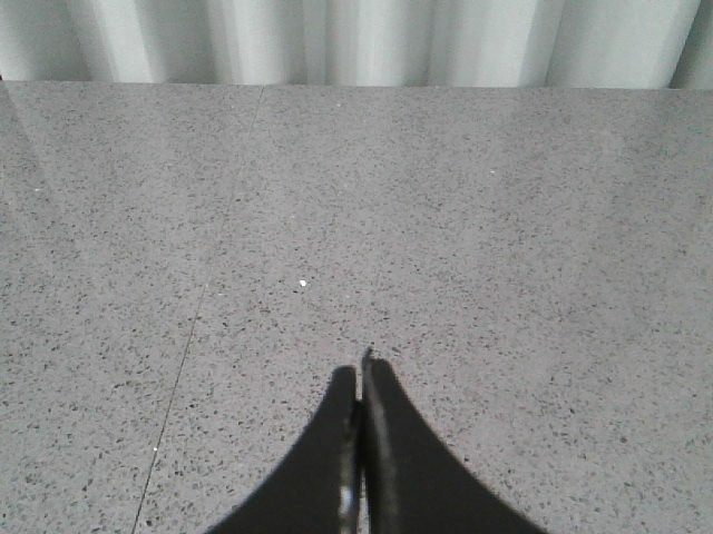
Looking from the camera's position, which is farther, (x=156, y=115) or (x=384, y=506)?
(x=156, y=115)

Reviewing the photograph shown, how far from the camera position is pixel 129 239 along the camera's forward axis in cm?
39.7

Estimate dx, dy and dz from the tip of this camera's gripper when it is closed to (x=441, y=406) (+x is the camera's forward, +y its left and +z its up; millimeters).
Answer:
(180, -45, -51)

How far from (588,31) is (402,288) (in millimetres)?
405

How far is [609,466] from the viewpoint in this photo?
10.76 inches

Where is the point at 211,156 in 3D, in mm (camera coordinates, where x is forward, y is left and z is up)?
(484, 125, 86)

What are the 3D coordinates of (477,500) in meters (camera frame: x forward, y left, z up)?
(0.067, -0.015, -0.030)

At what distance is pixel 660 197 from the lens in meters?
0.448

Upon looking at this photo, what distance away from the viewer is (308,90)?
0.589m

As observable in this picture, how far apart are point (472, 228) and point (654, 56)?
0.343 m

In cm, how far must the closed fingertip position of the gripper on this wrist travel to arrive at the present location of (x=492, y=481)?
18.1

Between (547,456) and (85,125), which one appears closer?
(547,456)

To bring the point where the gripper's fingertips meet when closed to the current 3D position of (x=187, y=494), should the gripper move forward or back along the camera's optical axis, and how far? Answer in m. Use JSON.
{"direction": "forward", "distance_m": 0.143}

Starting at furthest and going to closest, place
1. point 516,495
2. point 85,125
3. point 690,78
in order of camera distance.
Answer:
point 690,78
point 85,125
point 516,495

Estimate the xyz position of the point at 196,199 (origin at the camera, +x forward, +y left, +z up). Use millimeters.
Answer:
(435, 124, 43)

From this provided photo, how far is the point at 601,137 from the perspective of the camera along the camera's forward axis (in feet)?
1.712

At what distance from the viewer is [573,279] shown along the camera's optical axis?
0.373m

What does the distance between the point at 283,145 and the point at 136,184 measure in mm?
131

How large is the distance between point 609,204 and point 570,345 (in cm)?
16.3

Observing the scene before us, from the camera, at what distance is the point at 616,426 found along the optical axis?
29.0 centimetres

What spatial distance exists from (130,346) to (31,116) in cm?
33.4

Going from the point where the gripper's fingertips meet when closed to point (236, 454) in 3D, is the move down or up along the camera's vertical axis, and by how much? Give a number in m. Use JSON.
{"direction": "down", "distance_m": 0.068}

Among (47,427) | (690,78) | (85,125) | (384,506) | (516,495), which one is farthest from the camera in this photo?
(690,78)

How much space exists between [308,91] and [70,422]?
1.342 feet

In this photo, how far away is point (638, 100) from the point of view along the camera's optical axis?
1.905 feet

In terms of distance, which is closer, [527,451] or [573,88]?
[527,451]

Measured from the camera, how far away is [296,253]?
389 millimetres
